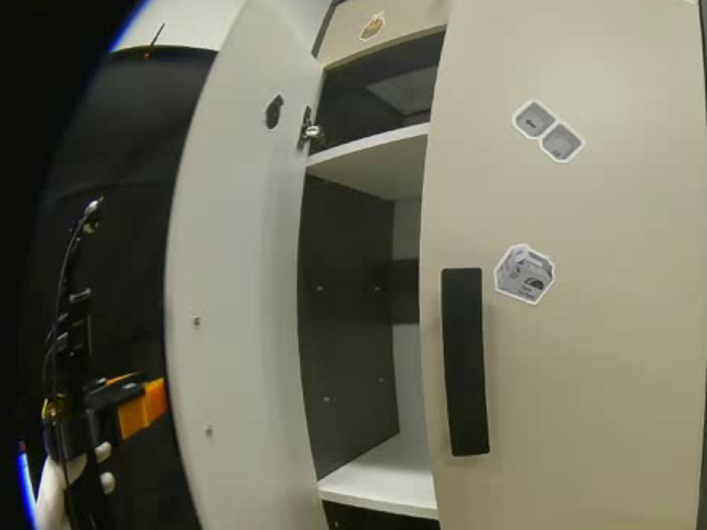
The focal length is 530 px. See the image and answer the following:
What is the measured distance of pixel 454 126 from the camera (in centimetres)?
37.9

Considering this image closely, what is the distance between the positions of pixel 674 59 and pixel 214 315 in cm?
51.1

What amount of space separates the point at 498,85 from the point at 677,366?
0.295 m

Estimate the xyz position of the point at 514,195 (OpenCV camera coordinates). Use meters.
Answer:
(0.114, -0.059, 0.364)

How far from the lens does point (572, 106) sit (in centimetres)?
36.4

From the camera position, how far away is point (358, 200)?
0.779 m

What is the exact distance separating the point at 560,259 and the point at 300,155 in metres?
0.421

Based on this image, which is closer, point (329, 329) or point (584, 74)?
point (584, 74)

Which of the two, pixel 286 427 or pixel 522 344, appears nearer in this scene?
pixel 522 344

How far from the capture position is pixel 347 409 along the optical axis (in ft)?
2.340

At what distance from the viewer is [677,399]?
320 mm

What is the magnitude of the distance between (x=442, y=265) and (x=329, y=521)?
0.479 meters

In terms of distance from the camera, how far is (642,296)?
0.336 metres

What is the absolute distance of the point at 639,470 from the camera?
0.320m

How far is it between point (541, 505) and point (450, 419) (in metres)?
0.111

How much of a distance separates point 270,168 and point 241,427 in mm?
329

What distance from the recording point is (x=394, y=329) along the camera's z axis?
0.842 metres

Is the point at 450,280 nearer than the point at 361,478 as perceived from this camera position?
Yes

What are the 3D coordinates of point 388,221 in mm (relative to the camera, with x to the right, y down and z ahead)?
(54, -80, 851)

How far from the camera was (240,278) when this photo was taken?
1.894ft

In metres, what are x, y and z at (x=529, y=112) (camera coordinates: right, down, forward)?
(0.120, -0.138, 0.369)
